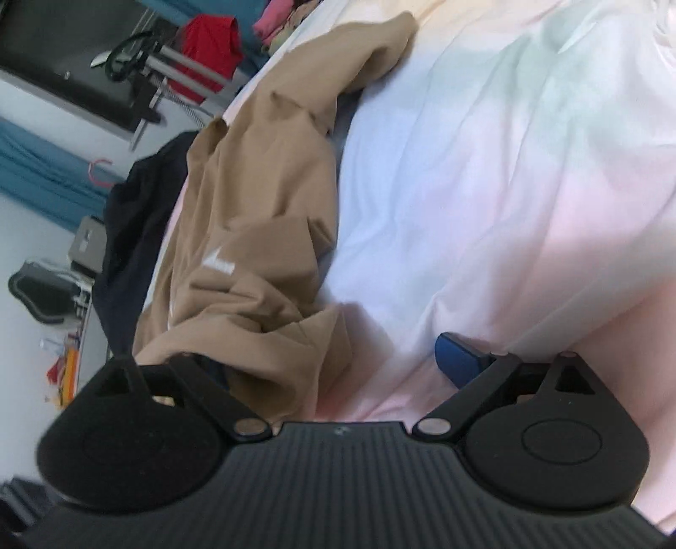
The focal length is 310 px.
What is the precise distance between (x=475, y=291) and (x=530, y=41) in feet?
0.57

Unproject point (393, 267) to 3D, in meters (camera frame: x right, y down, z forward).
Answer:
(0.026, 0.002, 0.161)

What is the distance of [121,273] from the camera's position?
19.67 inches

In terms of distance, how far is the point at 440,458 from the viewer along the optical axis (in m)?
0.05

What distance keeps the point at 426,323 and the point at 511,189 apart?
0.243 ft

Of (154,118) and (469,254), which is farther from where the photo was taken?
(154,118)

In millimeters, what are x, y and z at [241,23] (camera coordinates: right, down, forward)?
(-436, -1029, 1005)

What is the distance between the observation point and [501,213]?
0.424 ft

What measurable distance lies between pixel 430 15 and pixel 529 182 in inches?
8.79

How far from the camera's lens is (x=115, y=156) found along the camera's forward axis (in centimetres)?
139.7

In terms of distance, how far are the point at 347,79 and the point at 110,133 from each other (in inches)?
71.61

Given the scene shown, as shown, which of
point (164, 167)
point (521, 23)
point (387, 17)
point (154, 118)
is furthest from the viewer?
point (154, 118)

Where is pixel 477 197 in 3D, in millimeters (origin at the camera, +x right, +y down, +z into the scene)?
(65, -32, 141)

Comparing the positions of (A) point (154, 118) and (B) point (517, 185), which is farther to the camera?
(A) point (154, 118)

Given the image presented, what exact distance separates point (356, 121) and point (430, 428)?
0.23m

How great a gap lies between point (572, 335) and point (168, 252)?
1.542 feet

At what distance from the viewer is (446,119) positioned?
170 mm

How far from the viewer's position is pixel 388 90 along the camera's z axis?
0.22m

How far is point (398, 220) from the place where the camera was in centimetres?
17.0

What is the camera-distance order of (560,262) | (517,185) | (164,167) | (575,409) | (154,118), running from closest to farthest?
(575,409) < (560,262) < (517,185) < (164,167) < (154,118)

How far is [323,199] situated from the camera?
8.20 inches

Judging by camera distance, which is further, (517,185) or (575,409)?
(517,185)

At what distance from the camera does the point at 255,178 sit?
24.2 cm
